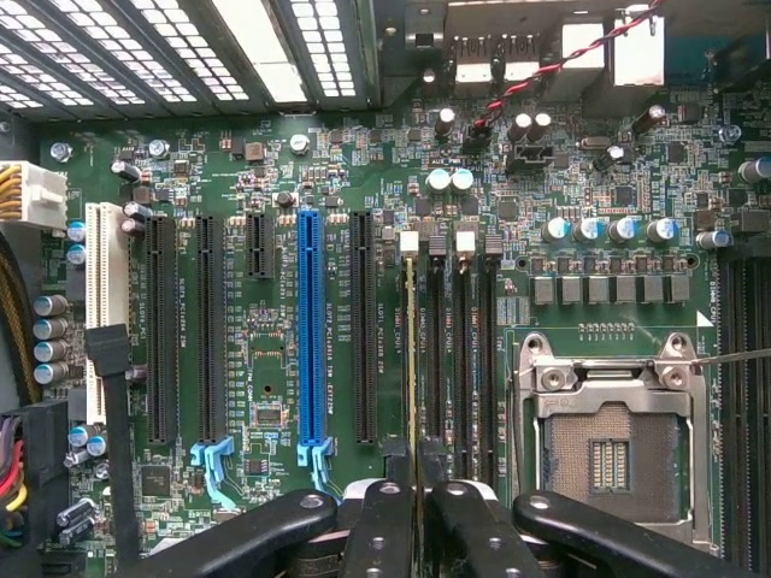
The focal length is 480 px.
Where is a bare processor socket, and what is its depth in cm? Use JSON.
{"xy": [610, 452], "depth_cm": 18.3}
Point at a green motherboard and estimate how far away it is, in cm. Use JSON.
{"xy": [277, 181], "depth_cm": 19.3}
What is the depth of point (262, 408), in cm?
19.2
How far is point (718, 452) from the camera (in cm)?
18.4
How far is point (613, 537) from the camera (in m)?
0.09
